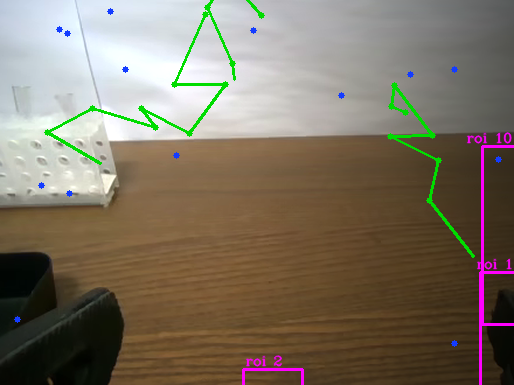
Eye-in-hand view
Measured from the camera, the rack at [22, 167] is forty-one centimetres away.
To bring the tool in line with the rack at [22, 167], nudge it left.
